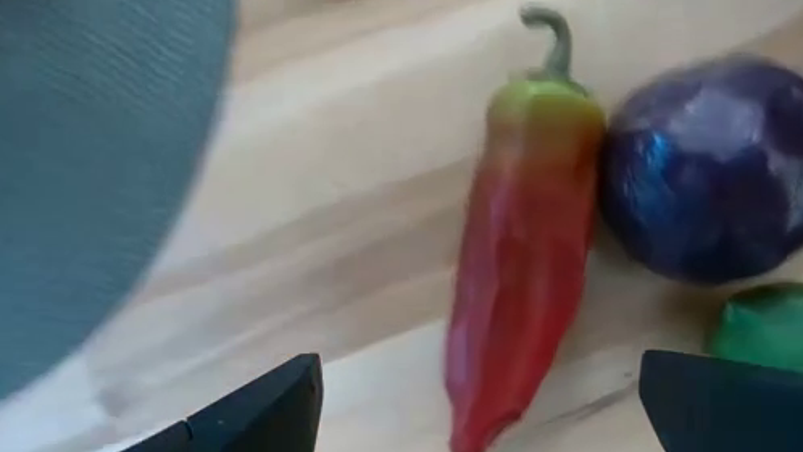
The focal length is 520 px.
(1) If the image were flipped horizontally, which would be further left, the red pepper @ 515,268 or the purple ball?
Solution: The purple ball.
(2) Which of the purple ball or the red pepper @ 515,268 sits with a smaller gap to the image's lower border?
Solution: The red pepper.
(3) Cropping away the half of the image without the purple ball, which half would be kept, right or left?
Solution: Right.
